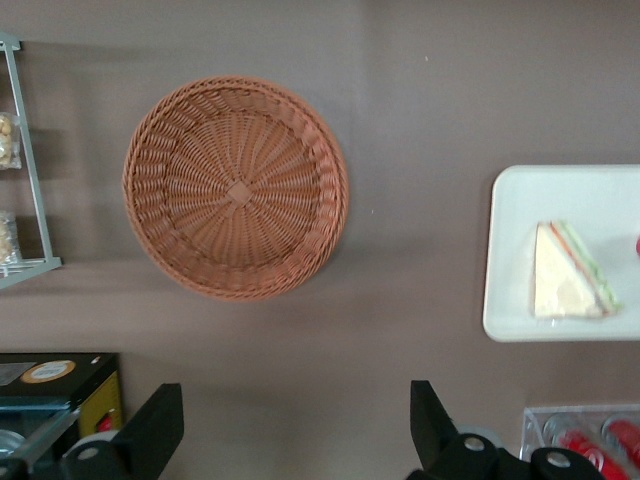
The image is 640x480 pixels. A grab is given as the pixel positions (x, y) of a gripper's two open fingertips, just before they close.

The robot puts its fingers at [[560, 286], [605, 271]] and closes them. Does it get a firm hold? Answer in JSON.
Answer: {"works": true}

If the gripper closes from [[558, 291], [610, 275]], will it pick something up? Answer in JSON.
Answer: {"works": true}

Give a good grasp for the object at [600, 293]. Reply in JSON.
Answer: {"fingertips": [[558, 294], [614, 278]]}

